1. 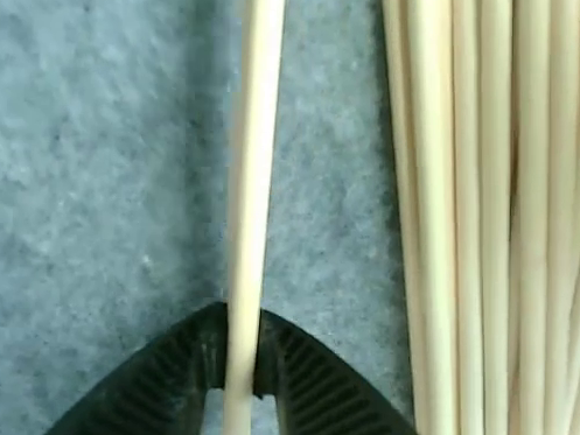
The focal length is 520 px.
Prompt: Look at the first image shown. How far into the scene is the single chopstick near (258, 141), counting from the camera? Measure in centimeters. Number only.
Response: 10.1

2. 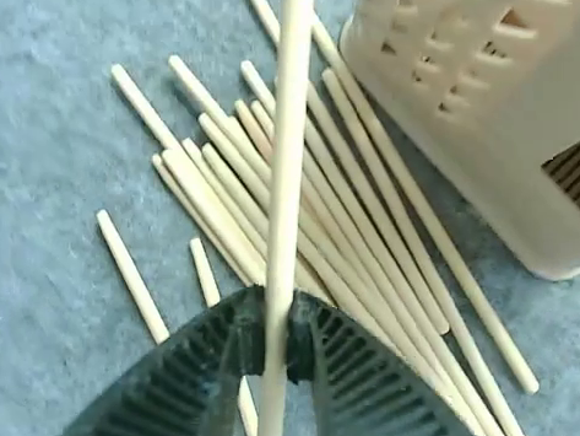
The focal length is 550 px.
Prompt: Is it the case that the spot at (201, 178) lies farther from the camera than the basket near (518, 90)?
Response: Yes

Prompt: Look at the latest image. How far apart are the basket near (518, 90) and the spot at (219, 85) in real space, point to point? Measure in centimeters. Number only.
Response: 12.6

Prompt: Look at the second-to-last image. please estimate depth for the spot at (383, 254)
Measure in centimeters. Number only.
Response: 12.5

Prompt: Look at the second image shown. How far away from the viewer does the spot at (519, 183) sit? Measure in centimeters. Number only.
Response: 19.3

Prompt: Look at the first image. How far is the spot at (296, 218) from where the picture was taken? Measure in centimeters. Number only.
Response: 12.0

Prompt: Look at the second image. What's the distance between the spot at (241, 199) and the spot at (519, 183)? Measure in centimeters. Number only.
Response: 10.5

